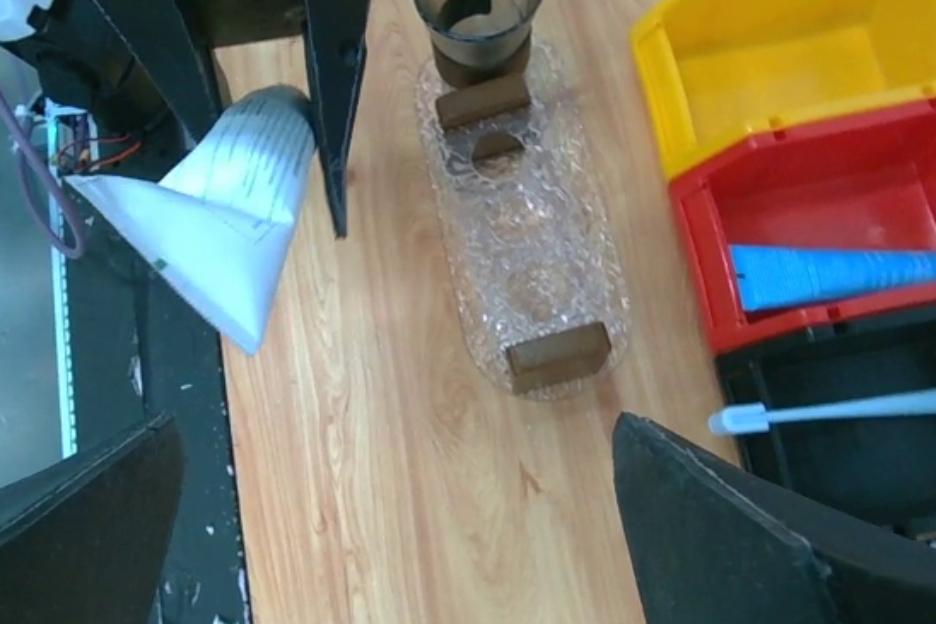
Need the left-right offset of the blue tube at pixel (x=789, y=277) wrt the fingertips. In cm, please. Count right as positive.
24.9
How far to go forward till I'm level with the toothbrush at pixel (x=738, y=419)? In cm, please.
16.1
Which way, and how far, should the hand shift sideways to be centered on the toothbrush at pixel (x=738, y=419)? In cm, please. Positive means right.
20.6
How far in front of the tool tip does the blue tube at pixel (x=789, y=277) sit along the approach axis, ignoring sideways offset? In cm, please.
24.2
